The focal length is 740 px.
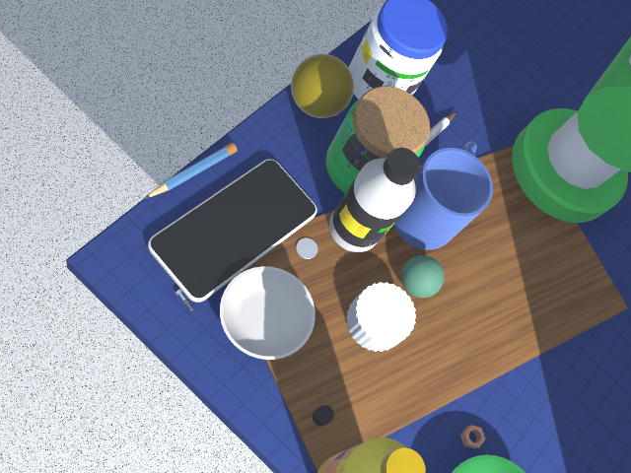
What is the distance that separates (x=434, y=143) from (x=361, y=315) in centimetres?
24.5

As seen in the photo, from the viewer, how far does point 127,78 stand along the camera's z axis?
1.605m

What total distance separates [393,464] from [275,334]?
0.675ft

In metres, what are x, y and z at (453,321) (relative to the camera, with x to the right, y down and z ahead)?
(0.141, 0.087, 0.752)

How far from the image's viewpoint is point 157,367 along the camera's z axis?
4.561 feet

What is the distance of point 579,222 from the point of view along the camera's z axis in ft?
2.737

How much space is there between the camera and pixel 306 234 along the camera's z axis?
29.46 inches

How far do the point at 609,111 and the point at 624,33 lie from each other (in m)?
0.359

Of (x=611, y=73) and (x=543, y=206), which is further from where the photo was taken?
(x=543, y=206)

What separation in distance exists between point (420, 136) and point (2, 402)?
37.71 inches

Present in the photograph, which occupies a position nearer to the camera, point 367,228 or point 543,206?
point 367,228

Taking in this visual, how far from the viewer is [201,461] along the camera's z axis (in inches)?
52.99

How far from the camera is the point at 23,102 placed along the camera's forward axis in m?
1.523

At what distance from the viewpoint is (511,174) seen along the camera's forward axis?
33.14 inches

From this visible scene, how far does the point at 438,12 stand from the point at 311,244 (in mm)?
273

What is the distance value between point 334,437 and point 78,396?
799 millimetres

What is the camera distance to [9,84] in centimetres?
153.1

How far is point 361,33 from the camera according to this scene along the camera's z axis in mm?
868

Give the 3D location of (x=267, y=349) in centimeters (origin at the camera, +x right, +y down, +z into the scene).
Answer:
(-4.4, 10.4, 68.5)

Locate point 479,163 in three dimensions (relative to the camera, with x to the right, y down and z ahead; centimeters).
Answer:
(16.2, -7.3, 72.6)
